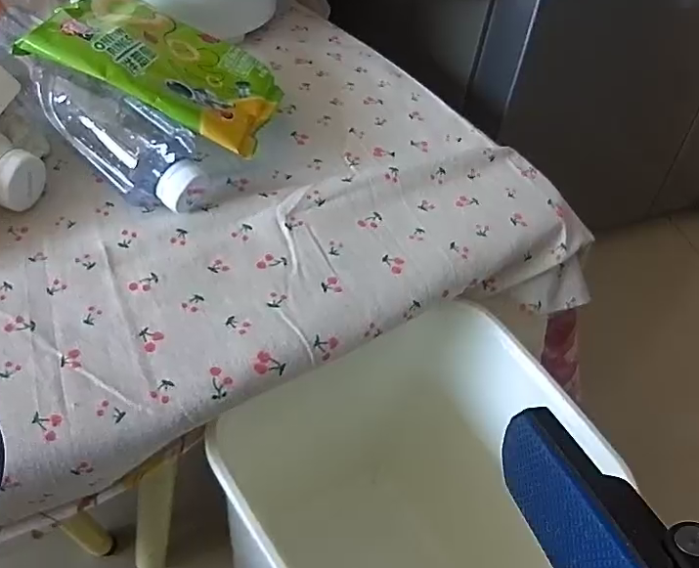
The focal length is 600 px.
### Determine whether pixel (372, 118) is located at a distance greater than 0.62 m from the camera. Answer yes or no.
No

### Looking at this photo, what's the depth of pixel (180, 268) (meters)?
About 0.345 m.

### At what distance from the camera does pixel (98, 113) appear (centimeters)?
Maybe 35.0 cm.

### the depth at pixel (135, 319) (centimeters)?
That's 31.6 cm.

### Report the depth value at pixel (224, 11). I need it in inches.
Its depth is about 19.5 in.

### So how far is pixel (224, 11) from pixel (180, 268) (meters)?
Around 0.282 m, point to point.

